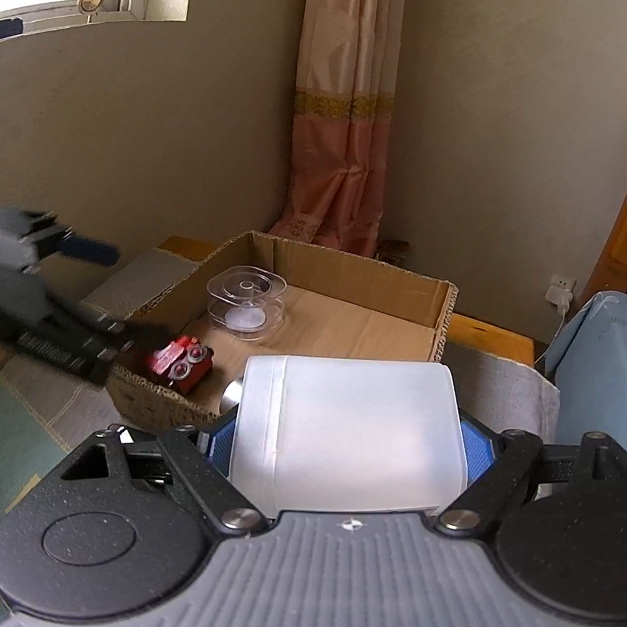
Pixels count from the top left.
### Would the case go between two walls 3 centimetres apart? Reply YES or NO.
NO

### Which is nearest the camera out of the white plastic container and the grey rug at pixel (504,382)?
white plastic container

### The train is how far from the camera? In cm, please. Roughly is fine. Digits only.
29

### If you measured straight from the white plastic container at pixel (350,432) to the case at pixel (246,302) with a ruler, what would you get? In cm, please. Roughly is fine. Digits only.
26

